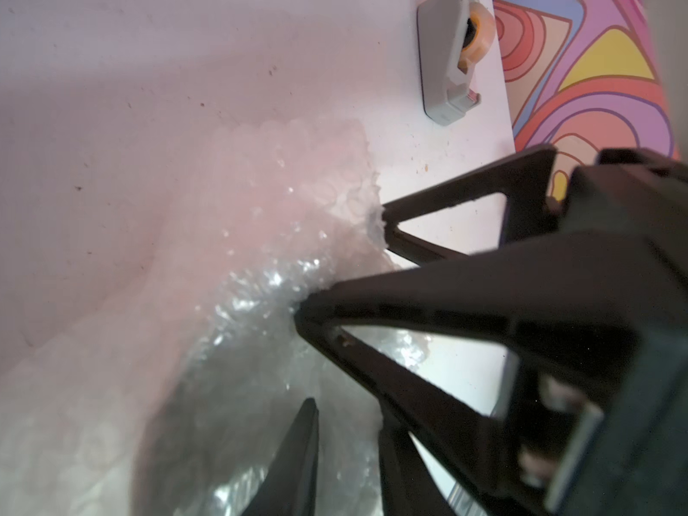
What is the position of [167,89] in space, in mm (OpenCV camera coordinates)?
(-88, -79, 143)

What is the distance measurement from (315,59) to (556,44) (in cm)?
49.8

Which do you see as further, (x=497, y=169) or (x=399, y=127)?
(x=399, y=127)

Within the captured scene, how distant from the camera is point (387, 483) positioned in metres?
0.07

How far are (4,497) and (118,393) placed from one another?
0.04 meters

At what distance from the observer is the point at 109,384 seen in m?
0.12

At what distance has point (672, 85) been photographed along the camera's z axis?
40.1cm

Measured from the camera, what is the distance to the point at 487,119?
42.8cm

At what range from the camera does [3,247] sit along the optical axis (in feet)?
0.34

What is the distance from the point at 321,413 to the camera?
97mm

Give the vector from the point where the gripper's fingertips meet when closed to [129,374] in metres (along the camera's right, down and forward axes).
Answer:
(-0.095, -0.001, 0.032)

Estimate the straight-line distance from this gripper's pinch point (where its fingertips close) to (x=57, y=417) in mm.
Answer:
114

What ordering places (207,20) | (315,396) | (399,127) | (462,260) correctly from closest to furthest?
(462,260), (315,396), (207,20), (399,127)

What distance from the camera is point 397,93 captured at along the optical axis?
0.27 metres

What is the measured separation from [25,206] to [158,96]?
0.07 m

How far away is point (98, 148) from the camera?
0.12 m

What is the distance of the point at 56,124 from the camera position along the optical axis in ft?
0.38

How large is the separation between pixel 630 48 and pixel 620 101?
6.6 centimetres

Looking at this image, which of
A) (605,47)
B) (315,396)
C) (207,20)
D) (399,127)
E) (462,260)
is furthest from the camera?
(605,47)

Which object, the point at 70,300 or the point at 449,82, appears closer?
the point at 70,300

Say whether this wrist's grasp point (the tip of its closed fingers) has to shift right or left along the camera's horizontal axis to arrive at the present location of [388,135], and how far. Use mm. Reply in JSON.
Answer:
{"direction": "right", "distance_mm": 40}

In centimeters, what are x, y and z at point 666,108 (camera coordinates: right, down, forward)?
(46.7, -20.3, 41.0)

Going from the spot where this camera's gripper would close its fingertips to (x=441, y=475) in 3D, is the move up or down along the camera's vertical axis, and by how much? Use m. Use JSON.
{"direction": "down", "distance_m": 0.157}

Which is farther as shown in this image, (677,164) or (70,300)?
(70,300)

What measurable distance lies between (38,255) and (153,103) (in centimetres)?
7.8

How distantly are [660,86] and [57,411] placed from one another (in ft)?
2.30

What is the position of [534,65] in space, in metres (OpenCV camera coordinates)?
(0.334, -0.317, 0.499)
